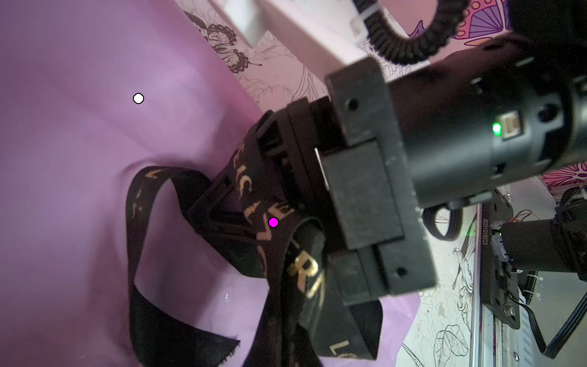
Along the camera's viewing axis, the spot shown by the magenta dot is 7.6 cm out.
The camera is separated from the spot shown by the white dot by 9.0 cm.
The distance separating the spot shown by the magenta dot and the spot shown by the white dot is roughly 7.7 cm.
